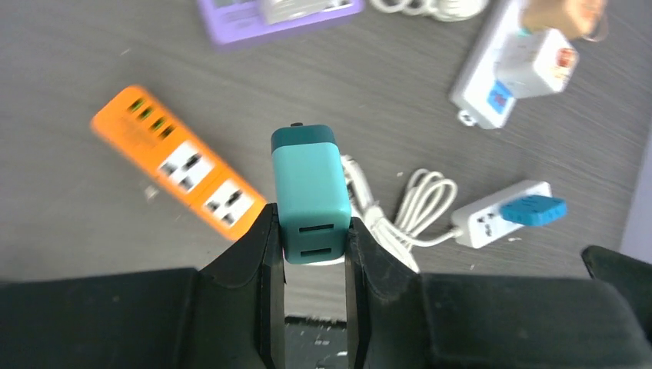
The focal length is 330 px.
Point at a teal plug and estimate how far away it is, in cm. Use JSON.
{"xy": [313, 205], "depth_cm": 11.6}
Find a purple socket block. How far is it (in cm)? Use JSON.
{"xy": [238, 30], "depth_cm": 30.0}
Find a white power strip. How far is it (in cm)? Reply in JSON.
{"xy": [476, 218], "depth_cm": 42.9}
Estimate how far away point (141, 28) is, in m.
0.297
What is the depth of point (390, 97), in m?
0.400
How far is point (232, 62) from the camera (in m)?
0.329
